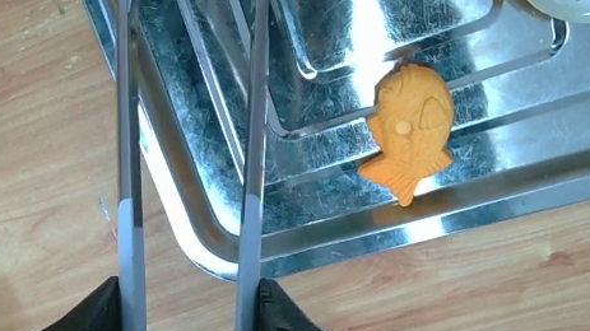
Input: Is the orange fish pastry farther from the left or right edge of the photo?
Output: left
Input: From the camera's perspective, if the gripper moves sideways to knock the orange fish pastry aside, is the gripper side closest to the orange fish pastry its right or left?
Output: right
